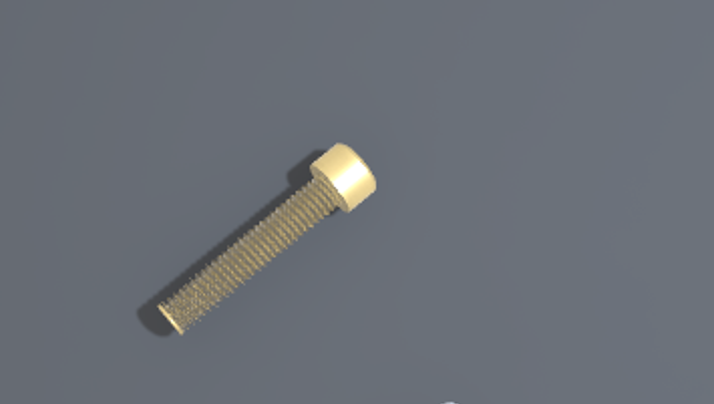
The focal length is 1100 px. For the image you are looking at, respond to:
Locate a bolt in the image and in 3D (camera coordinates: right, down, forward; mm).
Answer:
(276,232), at (-32, 12, 436)

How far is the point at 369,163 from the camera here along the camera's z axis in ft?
1.522

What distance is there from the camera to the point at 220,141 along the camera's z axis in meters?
0.454

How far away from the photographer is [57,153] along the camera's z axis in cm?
44.2

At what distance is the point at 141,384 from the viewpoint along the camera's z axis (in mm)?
437

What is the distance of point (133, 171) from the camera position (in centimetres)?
44.7

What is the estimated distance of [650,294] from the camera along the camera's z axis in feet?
1.571

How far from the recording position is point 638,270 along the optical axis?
1.572 feet

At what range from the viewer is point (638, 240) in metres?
0.481
